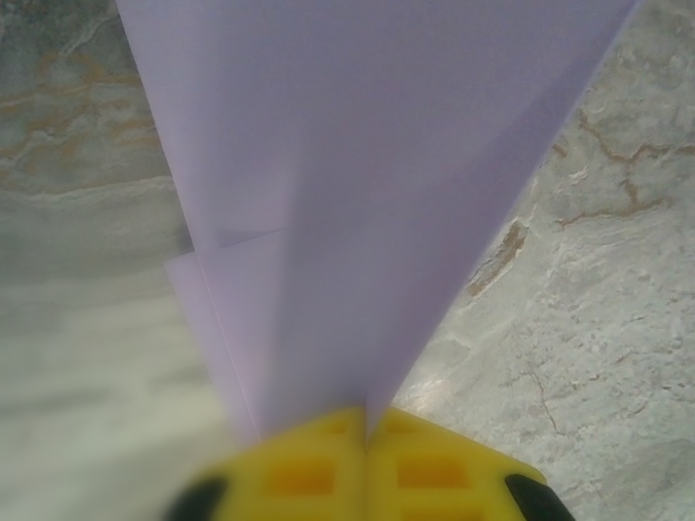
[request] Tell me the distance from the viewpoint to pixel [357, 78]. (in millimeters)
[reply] 96mm
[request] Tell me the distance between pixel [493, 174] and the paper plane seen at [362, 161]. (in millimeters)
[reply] 36mm
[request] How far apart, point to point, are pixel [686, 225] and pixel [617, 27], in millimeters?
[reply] 64mm
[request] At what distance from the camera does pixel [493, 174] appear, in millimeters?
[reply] 110mm
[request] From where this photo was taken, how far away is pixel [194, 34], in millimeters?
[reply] 82mm
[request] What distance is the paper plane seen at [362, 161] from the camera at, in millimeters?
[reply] 96mm
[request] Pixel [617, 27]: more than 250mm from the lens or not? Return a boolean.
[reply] false
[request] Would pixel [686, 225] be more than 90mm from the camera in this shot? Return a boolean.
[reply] true
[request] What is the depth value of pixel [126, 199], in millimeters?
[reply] 81mm
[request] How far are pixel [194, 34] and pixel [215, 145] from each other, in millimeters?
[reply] 20mm
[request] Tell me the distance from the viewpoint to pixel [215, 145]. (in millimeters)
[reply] 84mm
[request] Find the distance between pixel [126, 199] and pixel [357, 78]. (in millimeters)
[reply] 53mm
